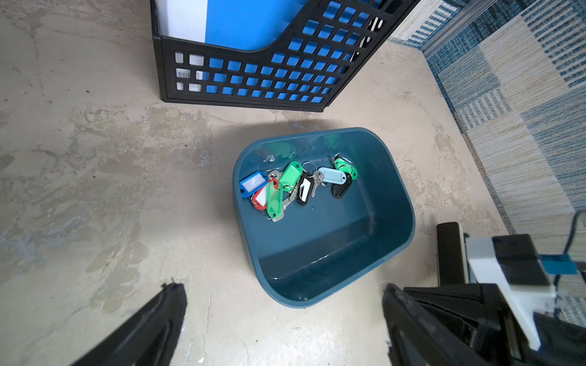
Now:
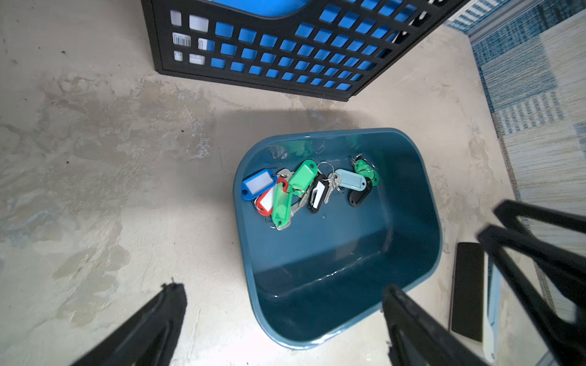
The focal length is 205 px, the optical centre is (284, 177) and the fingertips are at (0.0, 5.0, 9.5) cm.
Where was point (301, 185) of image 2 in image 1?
[290, 183]
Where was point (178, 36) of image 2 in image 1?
[180, 71]
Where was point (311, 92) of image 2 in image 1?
[291, 107]
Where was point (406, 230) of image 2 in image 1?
[385, 216]
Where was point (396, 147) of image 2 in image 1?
[366, 143]
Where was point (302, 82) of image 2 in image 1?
[282, 99]
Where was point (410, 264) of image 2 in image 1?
[392, 242]
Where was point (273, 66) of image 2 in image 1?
[256, 88]
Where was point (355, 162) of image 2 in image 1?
[334, 160]
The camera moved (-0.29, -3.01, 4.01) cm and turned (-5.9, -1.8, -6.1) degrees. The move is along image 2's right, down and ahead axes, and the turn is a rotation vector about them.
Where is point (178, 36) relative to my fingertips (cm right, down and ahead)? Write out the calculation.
In image 1: (180, 71)
Lens distortion: small
With the camera's turn undone = (180, 71) rotated by (5.9, 1.8, 6.1) degrees = (195, 34)
Disparity in x = 195 - 178 = 17 px
Pixels from centre = 195 - 284 = -89 px
Depth = (focal length × move right - pixels from centre × move ahead) / disparity = (205 × (-0.29) - (-89) × 4.01) / 17 = (-59.45 - (-356.89)) / 17 = 297.44 / 17 = 17.5 cm
Right of the camera ≈ -9.0 cm
Down from the camera ≈ -11.3 cm
Offset = (right, down, depth) - fingertips = (-9.0, -11.3, 17.5) - (0.0, 5.0, 9.5) = (-9.0, -16.3, 8.0) cm
Would closing now pinch that exact spot? no
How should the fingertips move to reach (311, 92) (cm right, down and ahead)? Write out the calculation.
In image 1: (291, 107)
Lens distortion: small
With the camera's turn undone = (291, 107) rotated by (5.9, 1.8, 6.1) degrees = (307, 84)
Disparity in y = 84 - 92 = -8 px, too small to triangulate
Depth ≈ 27.8 cm
Right of the camera ≈ 3.7 cm
Down from the camera ≈ -10.8 cm
Offset = (right, down, depth) - fingertips = (3.7, -10.8, 27.8) - (0.0, 5.0, 9.5) = (3.7, -15.8, 18.3) cm
Would closing now pinch that exact spot? no
